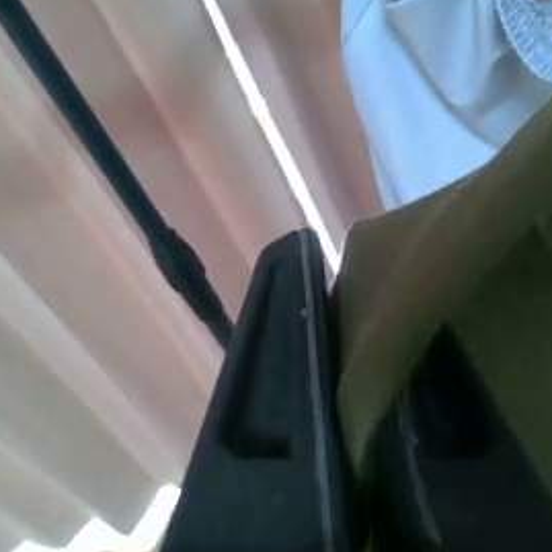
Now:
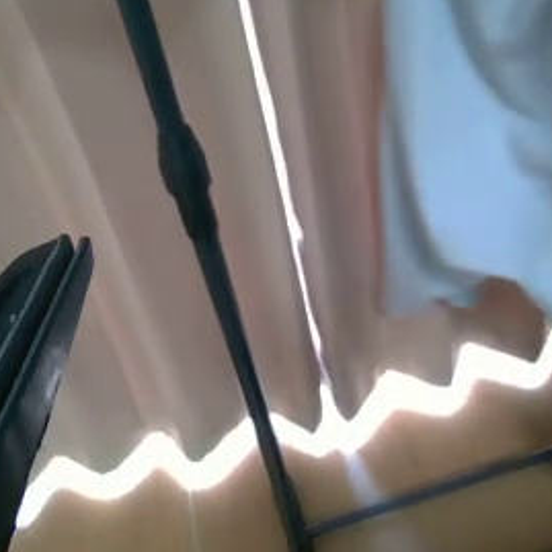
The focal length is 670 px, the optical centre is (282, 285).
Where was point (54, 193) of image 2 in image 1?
[112, 264]
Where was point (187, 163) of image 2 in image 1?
[177, 260]
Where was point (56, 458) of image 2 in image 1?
[156, 485]
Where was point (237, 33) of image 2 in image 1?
[244, 111]
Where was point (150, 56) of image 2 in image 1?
[126, 183]
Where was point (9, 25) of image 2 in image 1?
[48, 138]
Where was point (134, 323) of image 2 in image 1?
[201, 365]
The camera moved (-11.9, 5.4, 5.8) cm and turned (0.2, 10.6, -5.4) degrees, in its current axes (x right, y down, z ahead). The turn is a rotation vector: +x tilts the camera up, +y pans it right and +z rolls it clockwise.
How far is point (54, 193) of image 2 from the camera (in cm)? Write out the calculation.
Match in image 1: (112, 264)
Lens distortion: small
Corrected for the turn = (112, 264) rotated by (-0.2, -10.6, 5.4) degrees = (-25, 242)
Parallax in x = -25 - 54 = -79 px
Pixels from centre = -25 - 282 = -307 px
Depth = (focal length * move right - pixels from centre * move ahead) / parallax = (670 * (-11.9) - (-307) * 5.8) / (-79) = (-7973 - (-1780.6)) / (-79) = -6192.4 / (-79) = 78.4 cm
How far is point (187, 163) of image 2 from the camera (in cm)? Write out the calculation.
Match in image 1: (177, 260)
Lens distortion: small
Corrected for the turn = (177, 260) rotated by (-0.2, -10.6, 5.4) degrees = (48, 245)
Parallax in x = 48 - 187 = -139 px
Pixels from centre = 48 - 282 = -234 px
Depth = (focal length * move right - pixels from centre * move ahead) / parallax = (670 * (-11.9) - (-234) * 5.8) / (-139) = (-7973 - (-1357.2)) / (-139) = -6615.8 / (-139) = 47.6 cm
